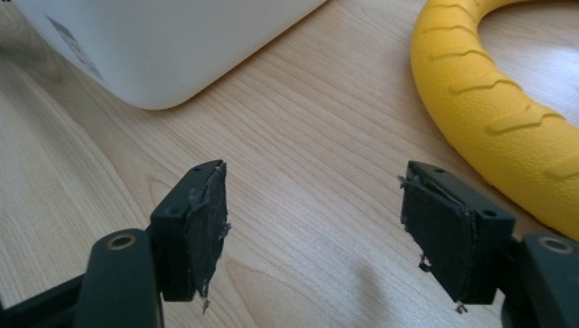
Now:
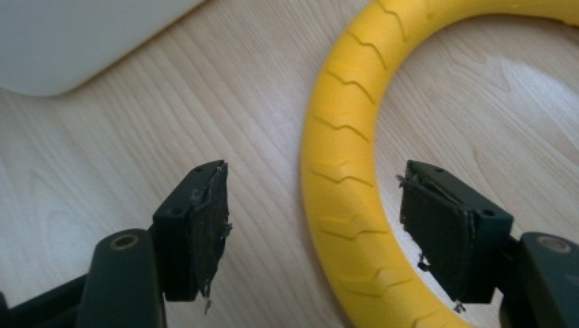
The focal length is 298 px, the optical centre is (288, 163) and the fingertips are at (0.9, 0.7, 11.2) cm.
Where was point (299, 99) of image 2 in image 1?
[393, 79]
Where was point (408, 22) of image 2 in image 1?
out of view
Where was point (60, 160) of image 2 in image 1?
[178, 162]
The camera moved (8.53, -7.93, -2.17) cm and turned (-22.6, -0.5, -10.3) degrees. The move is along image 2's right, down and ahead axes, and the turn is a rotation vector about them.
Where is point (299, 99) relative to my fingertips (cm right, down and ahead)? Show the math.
Same point in image 1: (393, 79)
Lens distortion: small
Corrected for the turn = (393, 79) rotated by (22.6, 0.5, 10.3) degrees = (447, -45)
Disparity in x = 447 − 299 = 148 px
Pixels from centre = 447 − 288 = 159 px
Depth = (focal length × move right − pixels from centre × move ahead) / disparity = (298 × 8.53 − 159 × (-2.17)) / 148 = (2541.94 − (-345.03)) / 148 = 2886.97 / 148 = 19.5 cm
Right of the camera = (x − centre x) × depth / focal length = (299 − 288) × 19.5 / 298 = 0.7 cm
Down from the camera = (y − centre y) × depth / focal length = (99 − 163) × 19.5 / 298 = -4.2 cm
Offset = (right, down, depth) − fingertips = (0.7, -4.2, 19.5) − (0.9, 0.7, 11.2) = (-0.2, -4.9, 8.3) cm
Between the fingers? no
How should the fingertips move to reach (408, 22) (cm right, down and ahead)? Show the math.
Same point in image 1: out of view, so can't triangulate
Depth ≈ 16.6 cm
Right of the camera = (x − centre x) × depth / focal length = (408 − 288) × 16.6 / 298 = 6.7 cm
Down from the camera = (y − centre y) × depth / focal length = (22 − 163) × 16.6 / 298 = -7.9 cm
Offset = (right, down, depth) − fingertips = (6.7, -7.9, 16.6) − (0.9, 0.7, 11.2) = (5.8, -8.6, 5.4) cm
Between the fingers? no
